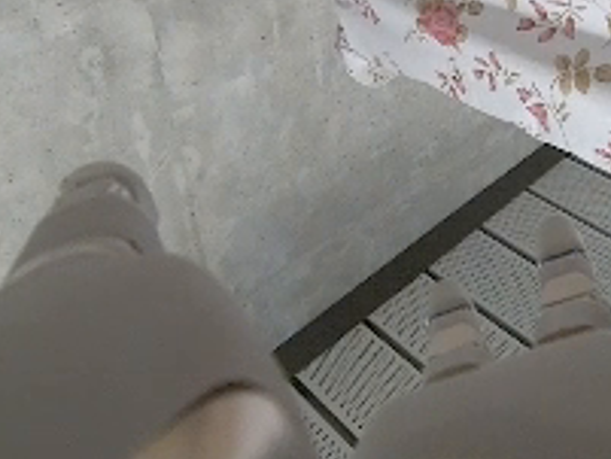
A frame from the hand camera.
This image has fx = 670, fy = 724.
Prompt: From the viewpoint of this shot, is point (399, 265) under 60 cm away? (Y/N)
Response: N

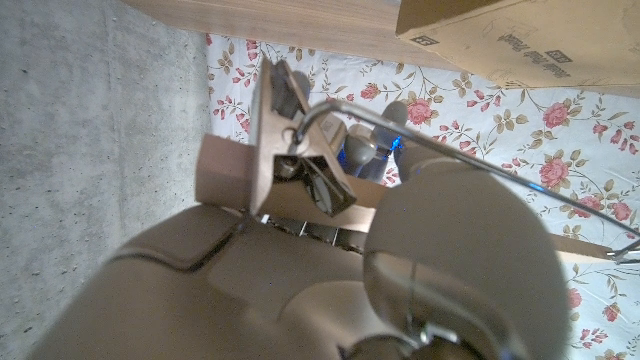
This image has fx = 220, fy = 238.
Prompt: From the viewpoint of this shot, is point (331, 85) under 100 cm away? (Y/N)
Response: Y

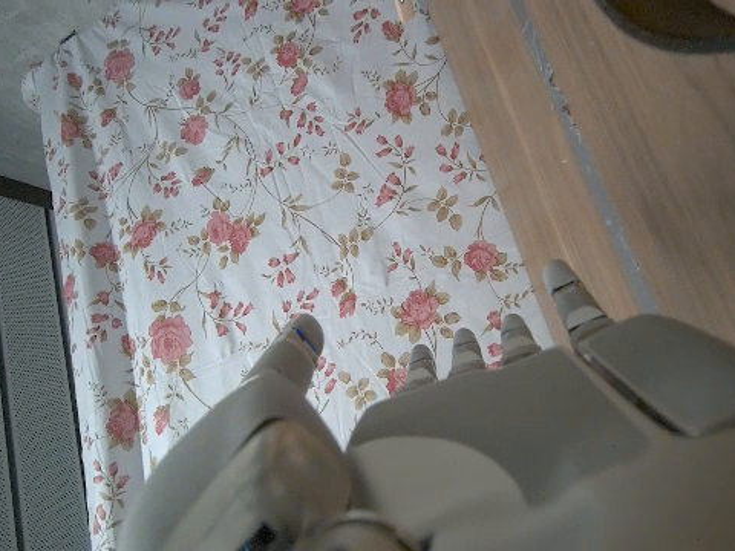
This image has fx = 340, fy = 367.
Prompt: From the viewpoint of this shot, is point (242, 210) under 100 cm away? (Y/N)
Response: Y

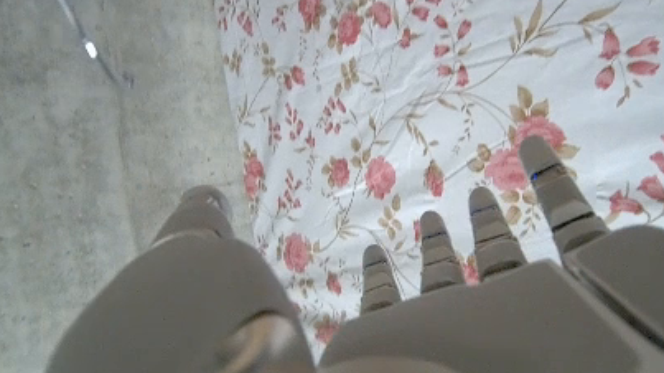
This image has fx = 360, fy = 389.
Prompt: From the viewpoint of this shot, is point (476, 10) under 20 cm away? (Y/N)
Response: N

